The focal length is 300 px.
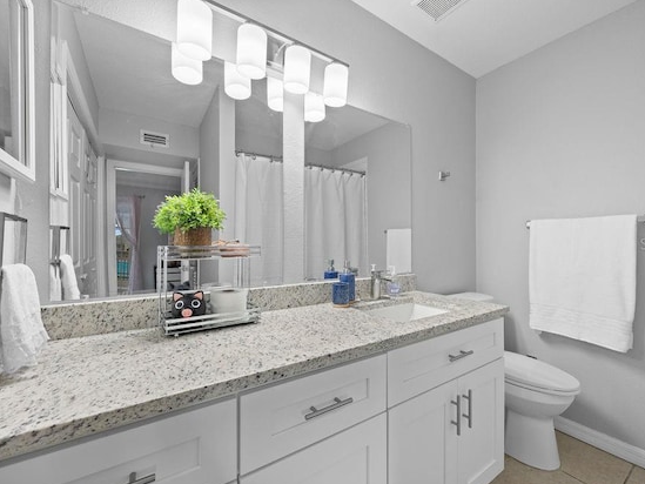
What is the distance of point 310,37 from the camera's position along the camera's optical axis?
153 centimetres

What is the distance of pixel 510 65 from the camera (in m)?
2.15

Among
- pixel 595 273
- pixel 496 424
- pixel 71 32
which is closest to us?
pixel 71 32

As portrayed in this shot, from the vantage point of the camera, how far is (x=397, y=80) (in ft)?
6.19

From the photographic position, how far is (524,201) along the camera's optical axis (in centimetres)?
206

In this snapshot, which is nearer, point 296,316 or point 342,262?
point 296,316

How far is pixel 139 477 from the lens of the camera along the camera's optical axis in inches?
22.7

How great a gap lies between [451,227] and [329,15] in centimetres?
151

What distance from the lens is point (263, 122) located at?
1.40 m

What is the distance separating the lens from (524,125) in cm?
207

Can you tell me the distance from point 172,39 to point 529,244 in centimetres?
227

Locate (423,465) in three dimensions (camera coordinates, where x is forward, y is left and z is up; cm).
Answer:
(104, -35, -78)

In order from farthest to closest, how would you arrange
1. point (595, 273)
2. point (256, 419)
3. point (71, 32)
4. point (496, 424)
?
point (595, 273) > point (496, 424) > point (71, 32) > point (256, 419)

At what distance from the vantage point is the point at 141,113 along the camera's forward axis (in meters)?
1.11

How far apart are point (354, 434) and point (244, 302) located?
55 centimetres

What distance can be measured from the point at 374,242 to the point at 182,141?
108cm

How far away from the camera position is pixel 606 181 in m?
1.70

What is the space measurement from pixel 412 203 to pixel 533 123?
40.2 inches

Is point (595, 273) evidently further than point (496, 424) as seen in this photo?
Yes

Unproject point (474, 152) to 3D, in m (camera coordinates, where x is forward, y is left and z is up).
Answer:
(2.35, -1.20, 0.71)

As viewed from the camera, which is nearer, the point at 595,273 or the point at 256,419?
the point at 256,419

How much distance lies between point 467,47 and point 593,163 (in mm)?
1094

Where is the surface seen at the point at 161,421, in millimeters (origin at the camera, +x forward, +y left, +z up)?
(593, 307, -344)
